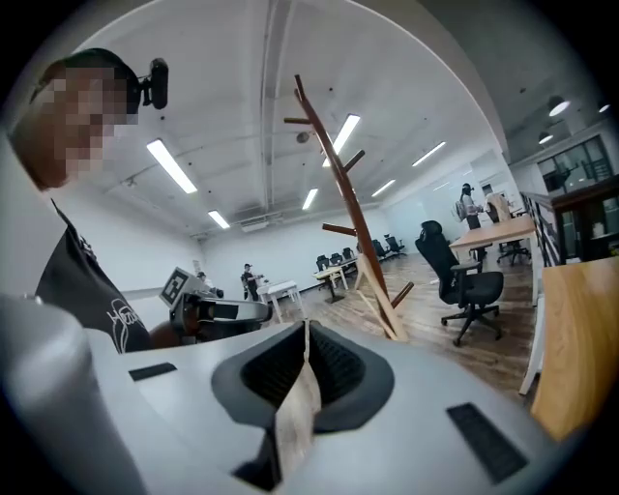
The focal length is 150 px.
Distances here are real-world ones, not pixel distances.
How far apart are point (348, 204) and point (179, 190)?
3.711 m

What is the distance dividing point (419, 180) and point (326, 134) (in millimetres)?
6212

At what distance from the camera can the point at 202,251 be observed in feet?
14.827

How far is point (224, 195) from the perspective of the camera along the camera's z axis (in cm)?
335.2

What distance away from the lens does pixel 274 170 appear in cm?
327.9

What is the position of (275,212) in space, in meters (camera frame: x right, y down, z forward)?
(-1.119, -1.141, 4.576)

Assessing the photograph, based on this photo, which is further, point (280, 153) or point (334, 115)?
point (280, 153)

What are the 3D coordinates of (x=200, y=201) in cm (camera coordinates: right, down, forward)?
(-273.5, -115.4, 307.9)

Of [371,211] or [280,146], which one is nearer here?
[280,146]

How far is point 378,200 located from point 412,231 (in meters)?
2.094

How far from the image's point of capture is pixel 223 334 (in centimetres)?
19.6

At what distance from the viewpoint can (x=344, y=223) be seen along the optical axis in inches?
229.35

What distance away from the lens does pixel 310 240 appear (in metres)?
5.398

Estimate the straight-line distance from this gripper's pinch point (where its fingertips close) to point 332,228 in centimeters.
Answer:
29.0

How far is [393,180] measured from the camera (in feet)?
15.252

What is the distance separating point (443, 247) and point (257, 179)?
3.756 metres

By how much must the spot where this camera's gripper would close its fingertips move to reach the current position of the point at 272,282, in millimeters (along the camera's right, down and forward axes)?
(-1273, 1154, 4715)

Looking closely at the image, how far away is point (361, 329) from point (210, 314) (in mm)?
2037

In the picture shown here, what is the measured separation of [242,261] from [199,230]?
1783mm

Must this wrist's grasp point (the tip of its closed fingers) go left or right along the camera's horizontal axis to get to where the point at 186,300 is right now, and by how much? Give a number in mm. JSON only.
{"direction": "left", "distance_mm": 185}

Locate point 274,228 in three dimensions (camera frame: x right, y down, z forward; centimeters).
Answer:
(-129.3, -68.5, 519.1)

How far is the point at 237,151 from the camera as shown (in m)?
2.272

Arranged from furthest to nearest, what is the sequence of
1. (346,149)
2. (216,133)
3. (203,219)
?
(203,219)
(346,149)
(216,133)

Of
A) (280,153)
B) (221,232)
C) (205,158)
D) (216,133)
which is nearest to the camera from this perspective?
(216,133)

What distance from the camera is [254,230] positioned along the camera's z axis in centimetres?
503.8

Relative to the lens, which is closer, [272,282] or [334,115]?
[334,115]

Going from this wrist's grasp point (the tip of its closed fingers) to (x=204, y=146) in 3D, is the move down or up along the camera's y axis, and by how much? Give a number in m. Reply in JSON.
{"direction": "up", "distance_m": 1.459}
